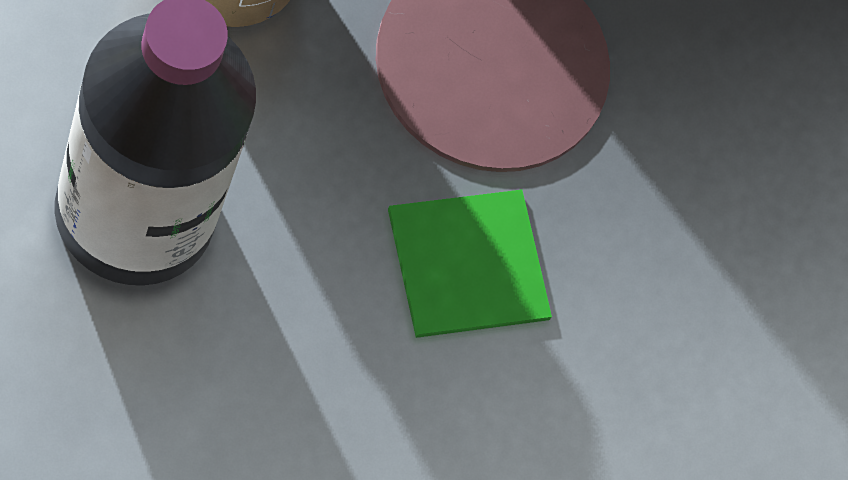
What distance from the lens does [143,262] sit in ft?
4.74

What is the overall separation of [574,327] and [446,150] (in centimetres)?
9.1

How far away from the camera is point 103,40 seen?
1374mm

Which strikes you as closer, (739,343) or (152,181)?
(152,181)

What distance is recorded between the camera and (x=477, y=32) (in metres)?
1.53

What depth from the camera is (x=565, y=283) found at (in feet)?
4.93

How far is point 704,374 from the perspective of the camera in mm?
1497

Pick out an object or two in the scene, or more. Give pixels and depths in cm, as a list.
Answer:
- tile (469, 263): 149.3 cm

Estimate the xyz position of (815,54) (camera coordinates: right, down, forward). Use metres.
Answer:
(0.167, -0.079, 1.564)

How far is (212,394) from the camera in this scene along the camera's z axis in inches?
57.25

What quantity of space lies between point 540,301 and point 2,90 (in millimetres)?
235

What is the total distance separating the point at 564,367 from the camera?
4.878ft

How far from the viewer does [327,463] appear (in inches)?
57.16

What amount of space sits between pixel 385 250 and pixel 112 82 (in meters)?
0.18

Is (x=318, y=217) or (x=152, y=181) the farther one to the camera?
(x=318, y=217)

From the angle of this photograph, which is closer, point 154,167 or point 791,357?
point 154,167

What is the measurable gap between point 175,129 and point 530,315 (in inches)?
8.10

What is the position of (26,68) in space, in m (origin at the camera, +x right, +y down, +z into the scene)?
(-0.162, -0.070, 1.494)
